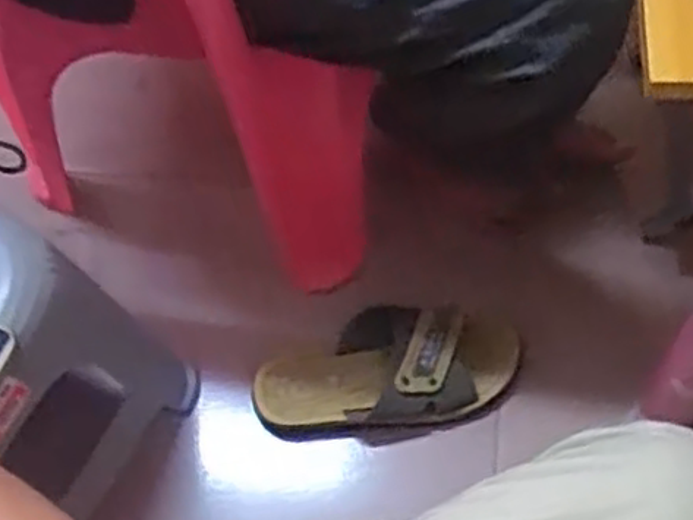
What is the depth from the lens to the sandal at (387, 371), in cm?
93.6
